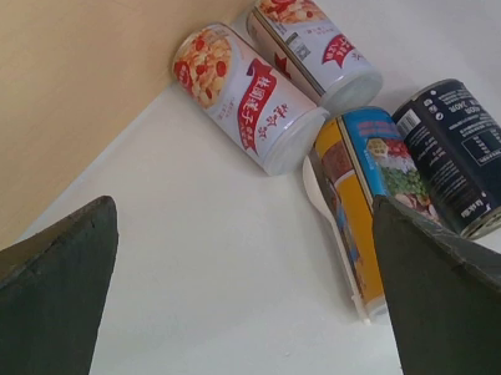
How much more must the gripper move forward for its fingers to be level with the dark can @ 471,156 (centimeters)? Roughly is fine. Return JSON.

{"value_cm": 14}

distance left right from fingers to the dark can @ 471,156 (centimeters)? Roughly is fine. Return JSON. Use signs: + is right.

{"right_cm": 16}

